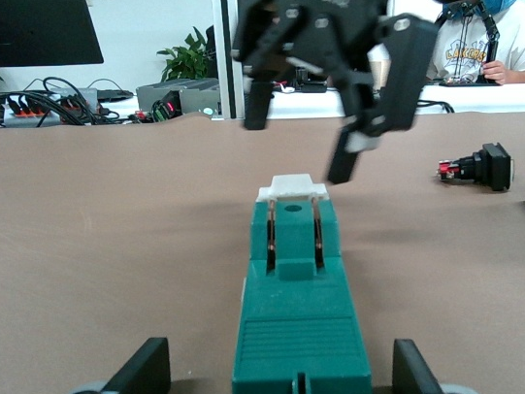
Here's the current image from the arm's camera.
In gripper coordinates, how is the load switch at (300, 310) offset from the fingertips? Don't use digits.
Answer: One centimetre to the right / three centimetres up / two centimetres back.
